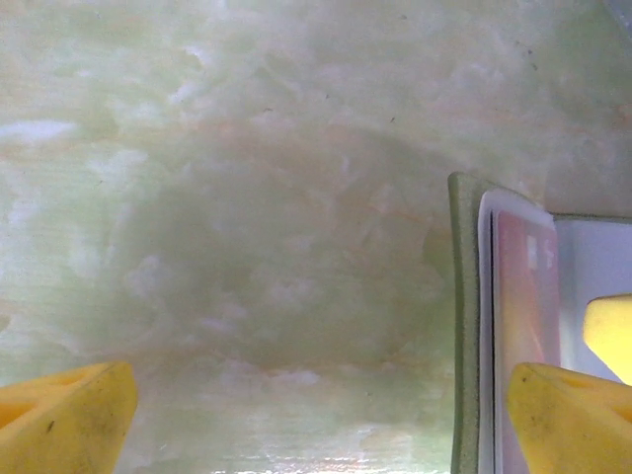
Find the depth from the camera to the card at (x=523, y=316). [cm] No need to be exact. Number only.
13
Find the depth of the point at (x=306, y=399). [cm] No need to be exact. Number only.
14
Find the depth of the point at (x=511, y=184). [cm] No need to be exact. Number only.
17
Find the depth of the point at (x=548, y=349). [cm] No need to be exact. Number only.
14
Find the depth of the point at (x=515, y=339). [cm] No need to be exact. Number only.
12
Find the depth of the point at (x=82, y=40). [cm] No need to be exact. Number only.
14
